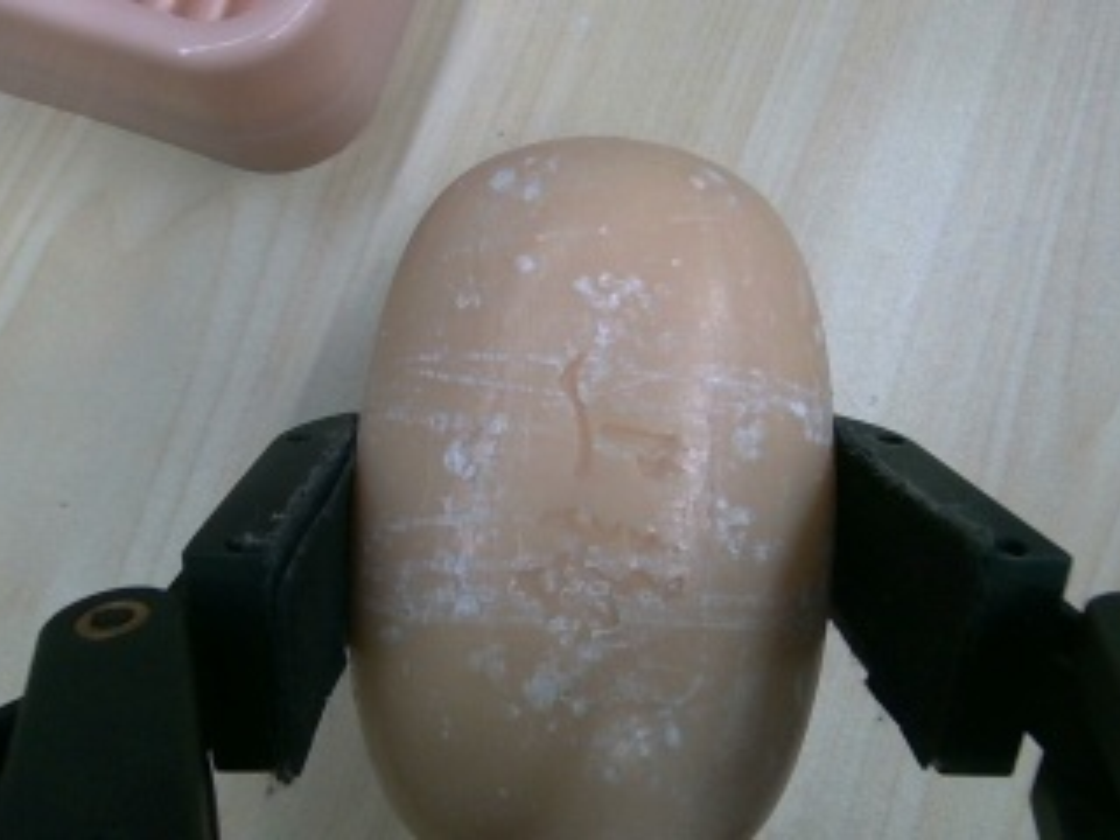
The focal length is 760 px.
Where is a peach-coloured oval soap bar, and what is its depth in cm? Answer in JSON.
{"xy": [596, 428], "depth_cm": 7.6}
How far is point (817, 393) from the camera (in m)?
0.086
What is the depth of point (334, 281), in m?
0.142
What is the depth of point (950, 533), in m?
0.071
